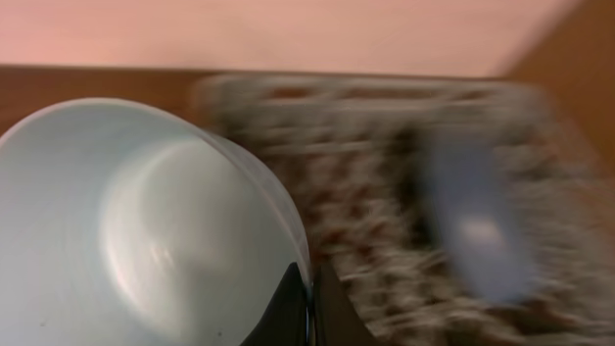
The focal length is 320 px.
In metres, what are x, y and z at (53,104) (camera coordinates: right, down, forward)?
(-0.311, -0.084, 0.380)

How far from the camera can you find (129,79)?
420mm

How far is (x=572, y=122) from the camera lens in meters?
0.521

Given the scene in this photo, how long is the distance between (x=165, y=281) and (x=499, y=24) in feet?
1.861

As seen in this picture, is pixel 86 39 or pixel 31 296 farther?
pixel 86 39

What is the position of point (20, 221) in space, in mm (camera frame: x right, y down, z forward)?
(-107, 18, 115)

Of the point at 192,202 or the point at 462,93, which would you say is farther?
the point at 462,93

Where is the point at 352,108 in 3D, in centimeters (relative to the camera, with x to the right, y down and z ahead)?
(5.4, -7.9, 38.9)

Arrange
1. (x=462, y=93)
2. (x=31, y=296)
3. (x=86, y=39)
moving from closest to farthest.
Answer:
(x=31, y=296) < (x=86, y=39) < (x=462, y=93)

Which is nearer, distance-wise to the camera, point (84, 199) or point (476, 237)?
point (84, 199)

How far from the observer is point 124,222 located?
13.2 centimetres

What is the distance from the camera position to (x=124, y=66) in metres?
0.411

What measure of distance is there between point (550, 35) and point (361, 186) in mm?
423

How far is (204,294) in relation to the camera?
0.133m

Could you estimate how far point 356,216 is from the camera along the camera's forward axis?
38.9cm

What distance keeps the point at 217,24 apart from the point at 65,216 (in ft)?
1.086

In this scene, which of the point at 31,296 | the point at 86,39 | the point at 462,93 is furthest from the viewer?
the point at 462,93

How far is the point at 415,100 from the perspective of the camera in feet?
1.362

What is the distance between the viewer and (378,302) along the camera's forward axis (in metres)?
0.345

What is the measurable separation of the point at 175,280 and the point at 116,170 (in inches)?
2.06

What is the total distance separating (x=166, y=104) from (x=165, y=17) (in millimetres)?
106

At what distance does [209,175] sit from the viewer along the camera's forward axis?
128mm

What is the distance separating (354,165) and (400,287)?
0.159m
